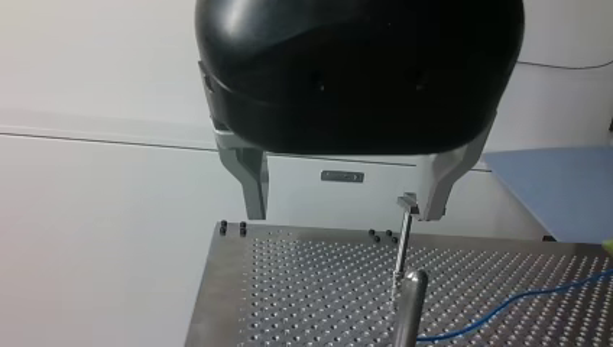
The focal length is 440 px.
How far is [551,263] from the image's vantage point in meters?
0.684

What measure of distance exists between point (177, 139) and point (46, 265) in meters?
0.478

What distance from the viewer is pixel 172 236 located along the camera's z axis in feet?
3.837

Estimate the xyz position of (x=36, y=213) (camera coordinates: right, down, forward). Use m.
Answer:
(-0.689, 0.065, 1.107)

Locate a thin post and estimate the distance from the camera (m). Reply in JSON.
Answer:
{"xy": [404, 239], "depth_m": 0.575}

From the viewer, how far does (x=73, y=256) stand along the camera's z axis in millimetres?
1152

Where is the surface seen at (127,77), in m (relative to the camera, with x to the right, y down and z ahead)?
(-0.506, -0.303, 1.215)

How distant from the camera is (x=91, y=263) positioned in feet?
3.819

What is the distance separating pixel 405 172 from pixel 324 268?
0.682m

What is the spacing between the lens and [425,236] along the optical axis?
2.428 feet

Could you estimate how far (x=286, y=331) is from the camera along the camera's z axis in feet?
1.427

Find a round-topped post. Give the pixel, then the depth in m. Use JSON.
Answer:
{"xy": [411, 304], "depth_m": 0.222}

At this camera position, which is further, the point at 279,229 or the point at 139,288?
the point at 139,288

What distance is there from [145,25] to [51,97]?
1.086 ft

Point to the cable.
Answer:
(502, 308)

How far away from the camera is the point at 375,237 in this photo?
70.9 cm

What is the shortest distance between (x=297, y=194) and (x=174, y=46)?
526mm

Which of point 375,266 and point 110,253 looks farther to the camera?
point 110,253

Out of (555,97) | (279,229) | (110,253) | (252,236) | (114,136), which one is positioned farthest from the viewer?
(555,97)

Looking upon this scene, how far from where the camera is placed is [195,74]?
123.0cm
